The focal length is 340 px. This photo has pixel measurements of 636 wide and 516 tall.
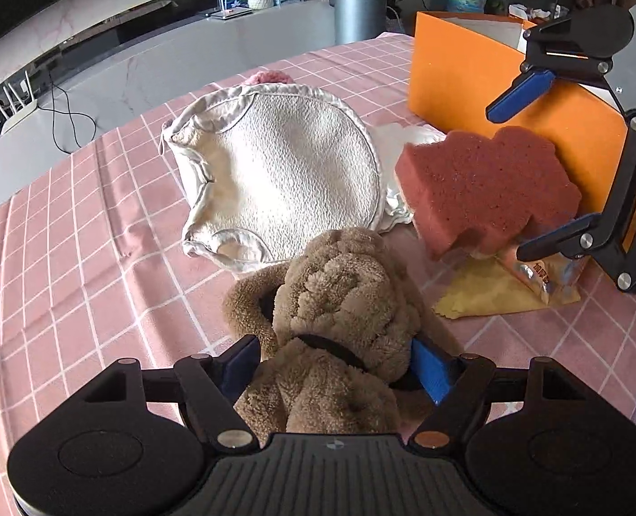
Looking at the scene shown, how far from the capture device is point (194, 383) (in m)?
0.08

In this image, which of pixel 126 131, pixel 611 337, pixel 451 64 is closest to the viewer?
pixel 611 337

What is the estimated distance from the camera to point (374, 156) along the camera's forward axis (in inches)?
8.72

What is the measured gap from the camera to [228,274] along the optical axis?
224 mm

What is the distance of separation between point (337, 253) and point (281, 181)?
0.231ft

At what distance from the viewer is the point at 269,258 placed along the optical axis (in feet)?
0.70

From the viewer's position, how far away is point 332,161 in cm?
21.6

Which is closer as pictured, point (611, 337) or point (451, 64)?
point (611, 337)

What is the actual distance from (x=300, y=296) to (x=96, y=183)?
304 millimetres

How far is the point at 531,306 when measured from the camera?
0.19 metres

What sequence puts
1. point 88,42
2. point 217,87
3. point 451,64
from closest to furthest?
point 451,64 < point 217,87 < point 88,42

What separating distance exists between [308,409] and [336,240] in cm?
8.9

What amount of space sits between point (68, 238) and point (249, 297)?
227mm

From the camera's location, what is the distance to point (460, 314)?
0.19 m

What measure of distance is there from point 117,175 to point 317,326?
0.30 meters

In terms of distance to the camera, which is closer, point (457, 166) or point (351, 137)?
point (457, 166)

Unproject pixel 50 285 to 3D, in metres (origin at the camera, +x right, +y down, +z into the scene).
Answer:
(-0.240, 0.024, 0.229)

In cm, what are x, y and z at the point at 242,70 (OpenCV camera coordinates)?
(-35.1, -85.0, 132.8)

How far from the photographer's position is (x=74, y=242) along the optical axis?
25.8 cm

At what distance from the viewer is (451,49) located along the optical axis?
24.2 centimetres

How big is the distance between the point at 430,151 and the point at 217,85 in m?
0.37

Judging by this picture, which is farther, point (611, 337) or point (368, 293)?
point (611, 337)

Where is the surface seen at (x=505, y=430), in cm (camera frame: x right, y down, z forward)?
(3.8, 3.6, 5.5)
